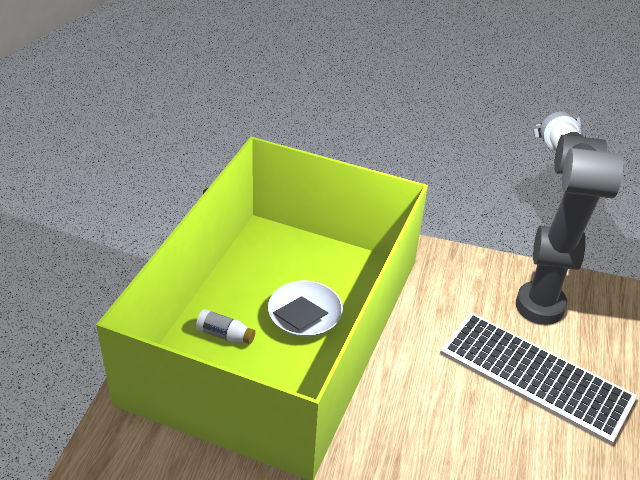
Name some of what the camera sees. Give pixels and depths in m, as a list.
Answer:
- bottle (224, 327): 1.641 m
- bowl (313, 295): 1.754 m

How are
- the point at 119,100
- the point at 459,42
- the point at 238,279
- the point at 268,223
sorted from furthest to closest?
the point at 459,42, the point at 119,100, the point at 268,223, the point at 238,279

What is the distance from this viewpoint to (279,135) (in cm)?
364.8

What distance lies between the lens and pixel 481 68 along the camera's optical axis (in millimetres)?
4149

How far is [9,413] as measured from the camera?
8.259 feet

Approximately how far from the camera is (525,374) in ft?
5.312

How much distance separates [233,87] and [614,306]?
2.517 meters

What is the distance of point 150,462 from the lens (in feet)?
4.783

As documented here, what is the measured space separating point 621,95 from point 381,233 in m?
2.632

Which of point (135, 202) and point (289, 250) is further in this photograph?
point (135, 202)

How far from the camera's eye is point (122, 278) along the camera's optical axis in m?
2.959

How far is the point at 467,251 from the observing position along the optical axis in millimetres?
1899

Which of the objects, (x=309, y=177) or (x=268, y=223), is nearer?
(x=309, y=177)

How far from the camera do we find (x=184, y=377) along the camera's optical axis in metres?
1.394

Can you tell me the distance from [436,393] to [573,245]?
15.20 inches

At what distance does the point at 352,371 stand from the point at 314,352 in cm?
16.7

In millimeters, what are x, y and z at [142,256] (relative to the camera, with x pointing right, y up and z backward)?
(-646, -60, -3047)

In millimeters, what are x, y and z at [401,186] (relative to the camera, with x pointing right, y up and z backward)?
(169, 111, -1737)
